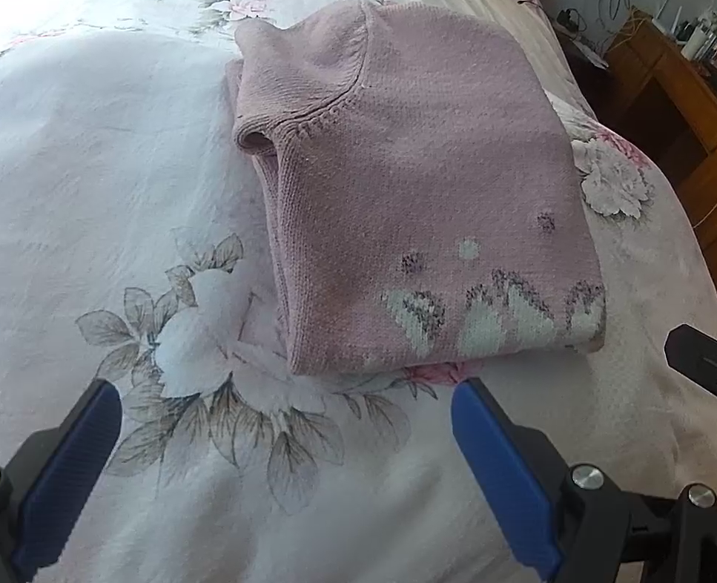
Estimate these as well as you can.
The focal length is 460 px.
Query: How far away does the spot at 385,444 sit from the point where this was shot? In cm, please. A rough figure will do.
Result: The spot at 385,444 sits about 24 cm away.
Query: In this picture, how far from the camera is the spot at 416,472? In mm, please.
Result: Approximately 236 mm.
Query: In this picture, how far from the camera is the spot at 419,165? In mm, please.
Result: The camera is 255 mm from the spot at 419,165.
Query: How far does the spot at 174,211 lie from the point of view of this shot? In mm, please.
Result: It's roughly 278 mm from the lens.
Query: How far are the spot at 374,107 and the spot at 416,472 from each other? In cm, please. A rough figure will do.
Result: 21 cm or so.
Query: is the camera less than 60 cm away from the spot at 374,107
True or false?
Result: True.
